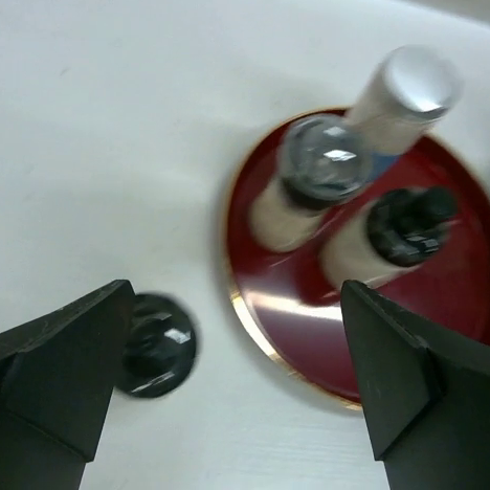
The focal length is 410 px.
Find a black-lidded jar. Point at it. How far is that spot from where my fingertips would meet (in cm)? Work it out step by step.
Where the fingertips would meet: pixel (235, 290), depth ~ 14.9 cm
Black-lidded jar: pixel (157, 343), depth ~ 23.4 cm
Ahead = object depth - fingertip depth = 23.4 - 14.9 = 8.5 cm
Right of the fingertips ~ -4.8 cm
Down from the fingertips ~ 4.0 cm
Straight-line distance = sqrt(ahead**2 + right**2 + down**2) = sqrt(8.5**2 + (-4.8)**2 + 4.0**2) = 10.5 cm
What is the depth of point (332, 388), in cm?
35.4
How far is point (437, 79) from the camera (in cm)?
29.0
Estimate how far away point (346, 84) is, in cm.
47.4
